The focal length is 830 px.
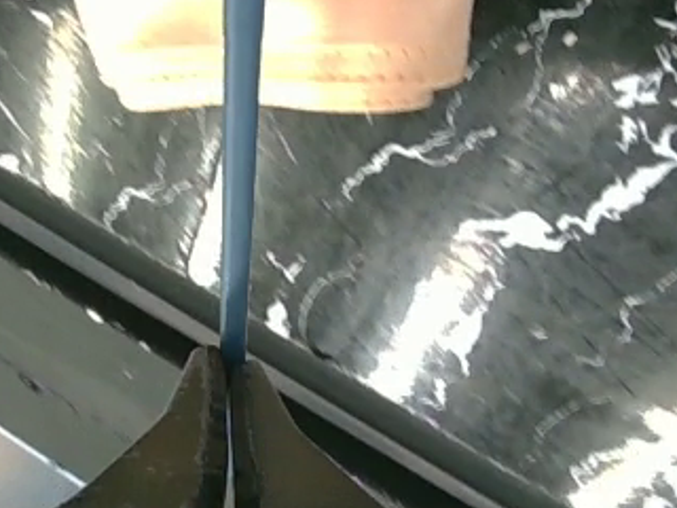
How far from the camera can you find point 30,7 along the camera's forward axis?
213 mm

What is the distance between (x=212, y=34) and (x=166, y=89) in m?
0.020

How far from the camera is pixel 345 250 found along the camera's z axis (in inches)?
8.66

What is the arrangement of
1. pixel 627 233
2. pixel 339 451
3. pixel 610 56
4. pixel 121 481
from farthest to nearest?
pixel 339 451, pixel 627 233, pixel 610 56, pixel 121 481

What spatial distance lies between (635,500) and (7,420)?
264mm

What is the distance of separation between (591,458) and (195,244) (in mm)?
124

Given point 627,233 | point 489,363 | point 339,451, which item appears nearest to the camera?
point 627,233

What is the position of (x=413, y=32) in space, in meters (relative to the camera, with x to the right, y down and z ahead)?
(0.013, -0.038, 0.146)

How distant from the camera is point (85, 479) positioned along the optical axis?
1.192 ft

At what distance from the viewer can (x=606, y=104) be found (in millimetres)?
168

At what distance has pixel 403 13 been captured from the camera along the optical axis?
145 millimetres

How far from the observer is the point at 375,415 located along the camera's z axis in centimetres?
25.9

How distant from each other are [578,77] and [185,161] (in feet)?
0.347

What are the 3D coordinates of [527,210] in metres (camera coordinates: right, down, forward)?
(0.041, -0.010, 0.190)

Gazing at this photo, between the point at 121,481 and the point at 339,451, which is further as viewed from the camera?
the point at 339,451

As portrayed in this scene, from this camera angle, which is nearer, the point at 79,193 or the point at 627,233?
the point at 627,233

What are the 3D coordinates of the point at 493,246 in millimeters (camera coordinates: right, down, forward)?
(36, -2, 200)

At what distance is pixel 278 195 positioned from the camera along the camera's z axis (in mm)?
218

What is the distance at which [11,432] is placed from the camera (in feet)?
1.203

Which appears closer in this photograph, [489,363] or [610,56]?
[610,56]

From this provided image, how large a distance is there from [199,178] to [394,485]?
0.121 meters

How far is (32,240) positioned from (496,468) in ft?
0.570

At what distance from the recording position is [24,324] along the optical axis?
1.010ft
